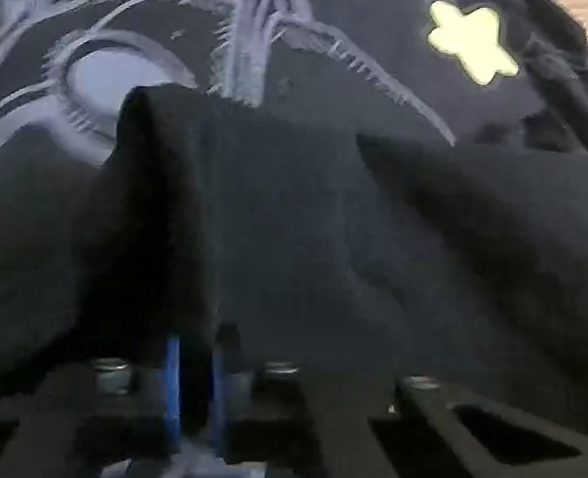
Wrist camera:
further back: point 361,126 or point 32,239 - Point 361,126.
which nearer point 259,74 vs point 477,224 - Point 477,224.
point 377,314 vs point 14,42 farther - Point 14,42.
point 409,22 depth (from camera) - 0.302 m.
